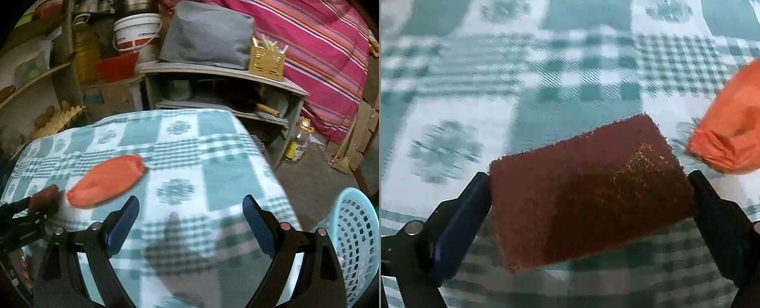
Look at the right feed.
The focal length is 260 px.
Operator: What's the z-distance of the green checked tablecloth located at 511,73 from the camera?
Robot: approx. 6.8 inches
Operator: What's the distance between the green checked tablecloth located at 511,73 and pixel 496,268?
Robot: approx. 5.0 inches
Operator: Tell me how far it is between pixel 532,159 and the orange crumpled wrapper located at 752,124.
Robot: approx. 4.8 inches
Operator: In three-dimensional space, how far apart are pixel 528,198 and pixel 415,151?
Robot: approx. 3.5 inches
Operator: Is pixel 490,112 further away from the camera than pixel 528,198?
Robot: yes
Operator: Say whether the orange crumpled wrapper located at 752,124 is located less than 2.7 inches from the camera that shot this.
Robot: no
